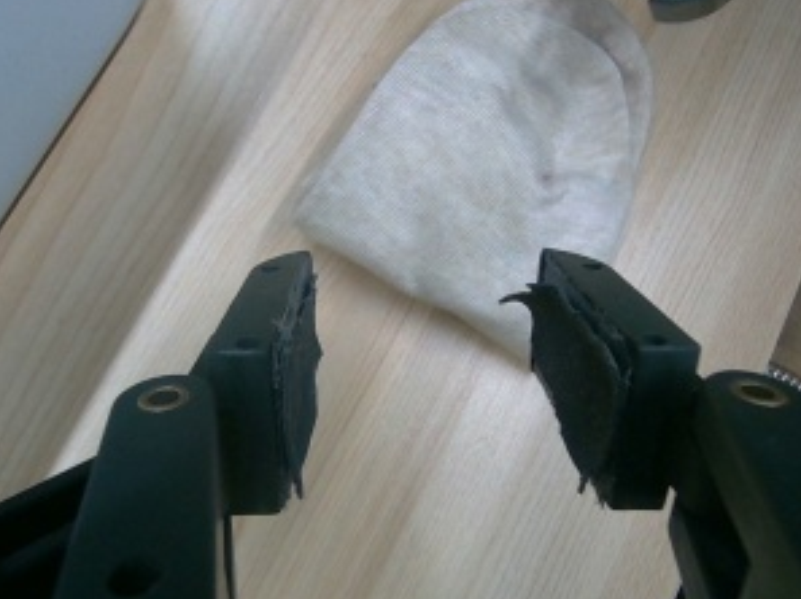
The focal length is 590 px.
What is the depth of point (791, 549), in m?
0.050
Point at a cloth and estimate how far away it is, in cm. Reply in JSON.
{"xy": [478, 171], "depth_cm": 16.4}
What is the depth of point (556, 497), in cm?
17.1
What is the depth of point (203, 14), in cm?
17.7
